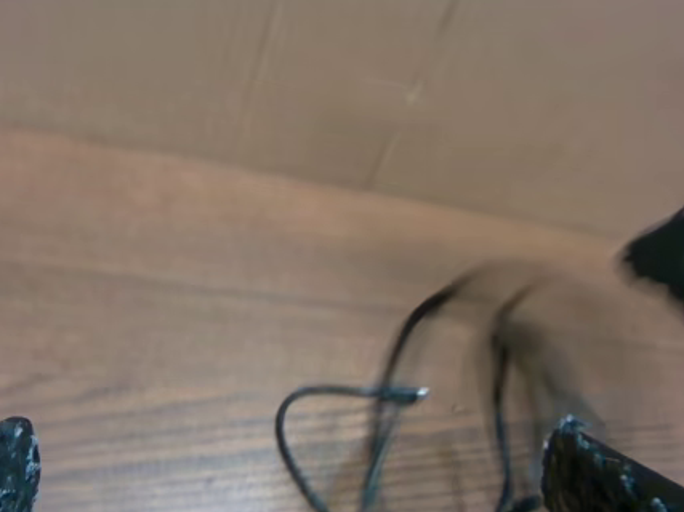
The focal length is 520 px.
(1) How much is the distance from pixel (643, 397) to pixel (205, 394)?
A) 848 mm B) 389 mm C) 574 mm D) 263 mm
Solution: B) 389 mm
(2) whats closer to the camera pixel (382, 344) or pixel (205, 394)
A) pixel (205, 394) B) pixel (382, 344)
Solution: A) pixel (205, 394)
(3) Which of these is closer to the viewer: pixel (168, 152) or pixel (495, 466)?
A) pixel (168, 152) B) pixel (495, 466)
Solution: B) pixel (495, 466)
